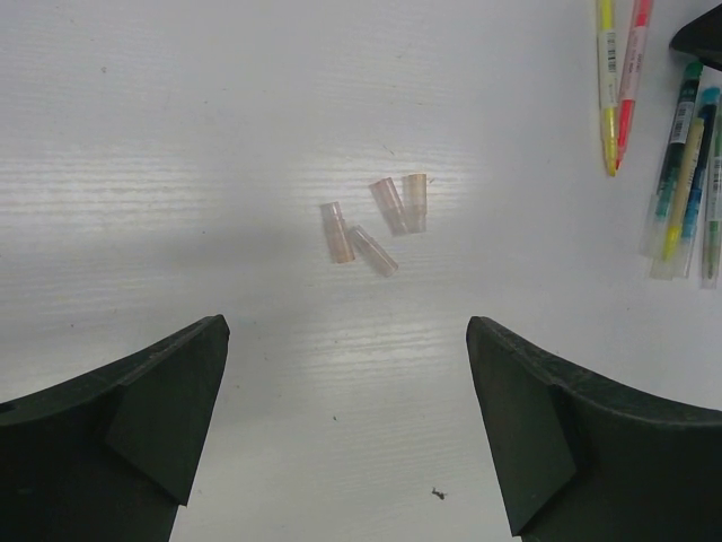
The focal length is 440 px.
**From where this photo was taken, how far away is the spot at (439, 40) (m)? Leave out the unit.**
0.248

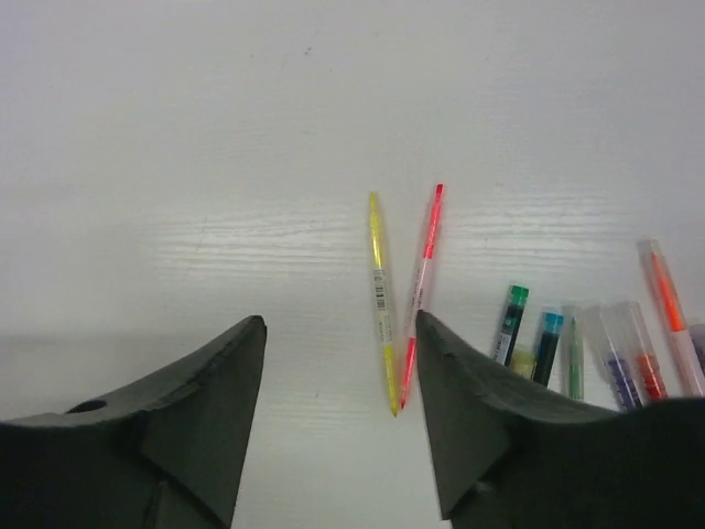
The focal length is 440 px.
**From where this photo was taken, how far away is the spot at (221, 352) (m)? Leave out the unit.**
0.105

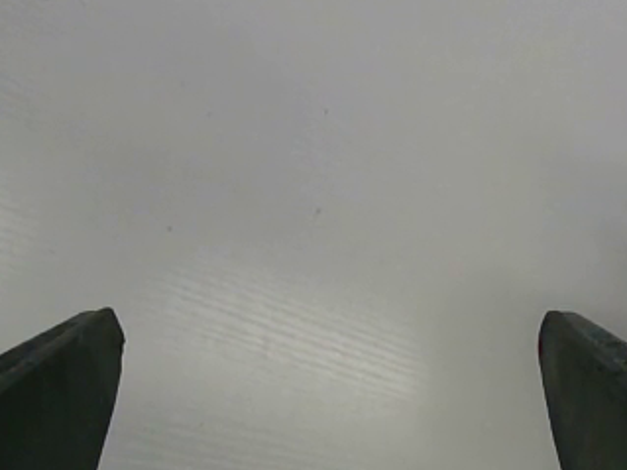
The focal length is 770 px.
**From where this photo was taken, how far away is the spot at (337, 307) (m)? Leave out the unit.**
0.394

